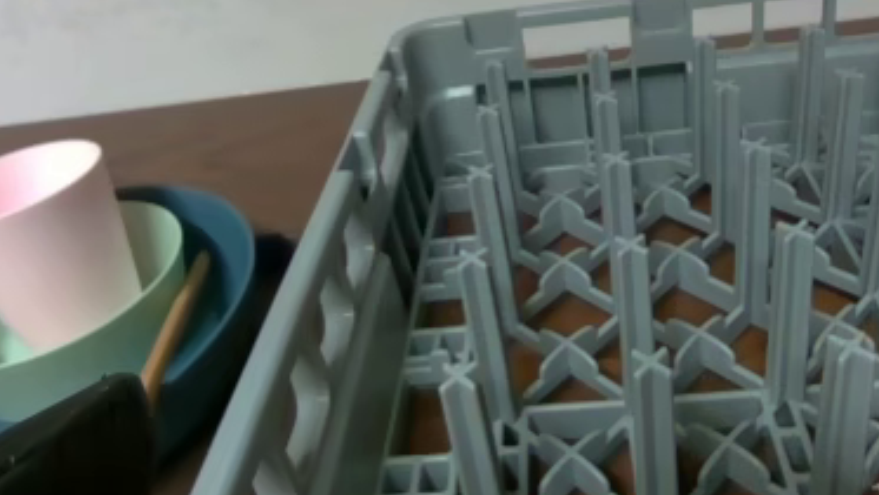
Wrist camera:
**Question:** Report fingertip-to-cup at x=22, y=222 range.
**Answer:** 29.8 cm

